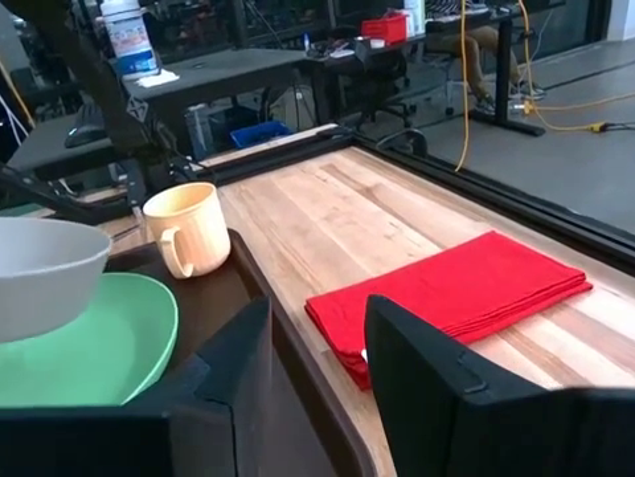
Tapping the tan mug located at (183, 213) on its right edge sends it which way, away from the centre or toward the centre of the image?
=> away from the centre
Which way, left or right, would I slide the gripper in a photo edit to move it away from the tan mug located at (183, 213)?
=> right
